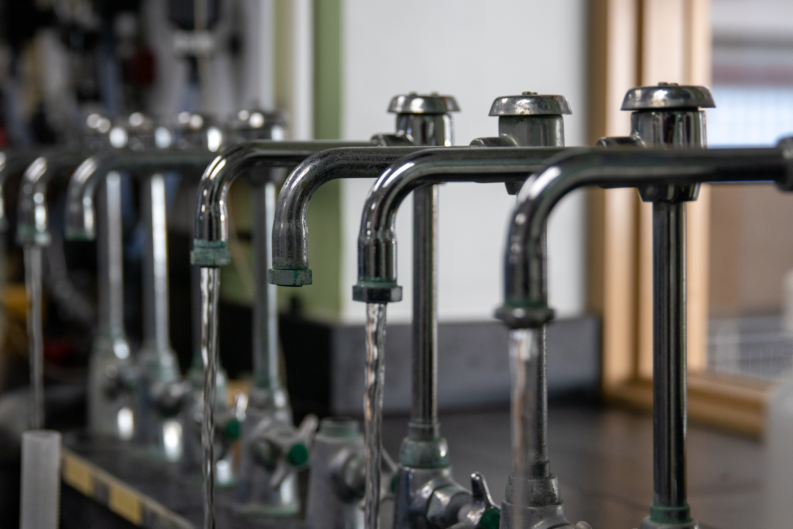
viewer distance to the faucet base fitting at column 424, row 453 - 0.98 m.
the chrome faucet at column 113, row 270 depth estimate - 1.50 m.
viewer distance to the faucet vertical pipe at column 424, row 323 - 1.00 m.
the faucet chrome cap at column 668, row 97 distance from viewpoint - 0.82 m.
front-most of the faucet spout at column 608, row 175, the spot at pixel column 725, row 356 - The faucet spout at column 608, row 175.
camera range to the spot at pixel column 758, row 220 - 1.70 m.
